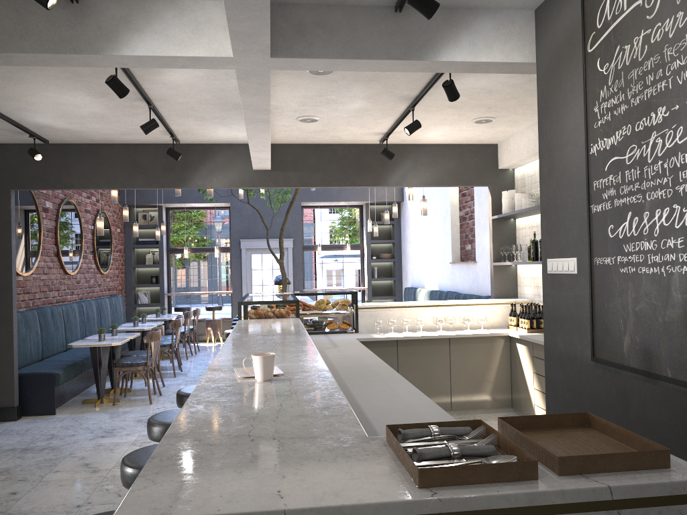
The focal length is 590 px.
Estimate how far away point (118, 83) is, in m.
3.859
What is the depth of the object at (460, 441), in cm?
126.3
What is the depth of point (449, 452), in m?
1.250
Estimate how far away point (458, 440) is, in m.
1.251
